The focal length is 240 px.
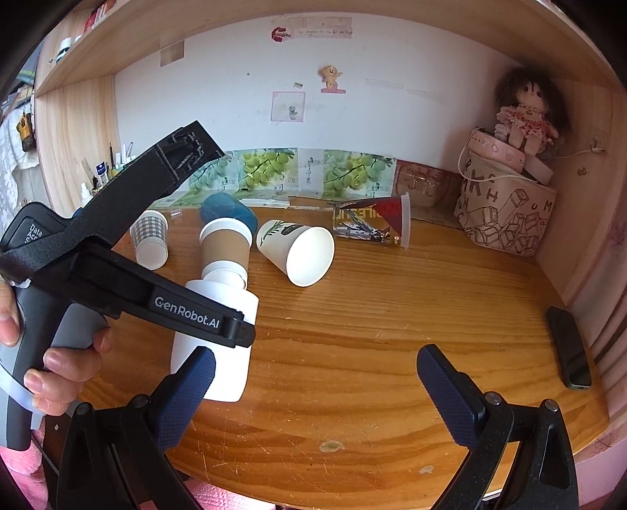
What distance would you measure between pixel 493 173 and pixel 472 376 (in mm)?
342

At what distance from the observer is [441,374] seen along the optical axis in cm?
8.2

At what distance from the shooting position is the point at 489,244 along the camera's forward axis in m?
0.39

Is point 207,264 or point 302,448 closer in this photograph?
point 302,448

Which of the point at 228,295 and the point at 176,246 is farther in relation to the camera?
the point at 176,246

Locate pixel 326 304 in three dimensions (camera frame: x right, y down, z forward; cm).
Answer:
(1.1, 3.1, 27.5)

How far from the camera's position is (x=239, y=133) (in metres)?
0.46

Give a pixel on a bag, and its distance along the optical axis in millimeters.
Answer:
(506, 212), 336 millimeters

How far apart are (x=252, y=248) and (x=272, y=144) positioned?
278 mm

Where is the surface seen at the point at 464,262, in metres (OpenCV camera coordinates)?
(0.246, -0.024, 0.350)

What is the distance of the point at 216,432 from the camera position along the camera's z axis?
6.20 inches

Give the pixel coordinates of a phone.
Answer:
(568,345)

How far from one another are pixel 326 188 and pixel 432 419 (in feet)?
1.61

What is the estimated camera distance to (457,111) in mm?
352

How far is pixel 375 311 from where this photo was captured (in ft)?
0.88

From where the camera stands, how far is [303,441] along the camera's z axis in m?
0.16

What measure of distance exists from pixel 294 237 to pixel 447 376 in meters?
0.21

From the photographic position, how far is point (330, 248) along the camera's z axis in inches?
11.64

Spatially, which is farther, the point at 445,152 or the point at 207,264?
the point at 445,152
